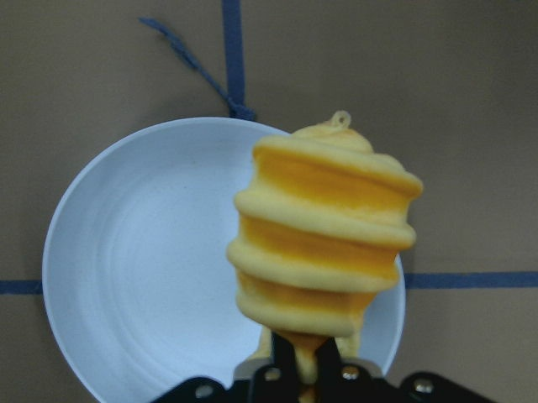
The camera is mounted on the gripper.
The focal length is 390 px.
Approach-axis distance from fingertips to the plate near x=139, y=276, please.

0.083 m ahead.

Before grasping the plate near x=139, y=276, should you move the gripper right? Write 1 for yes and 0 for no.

0

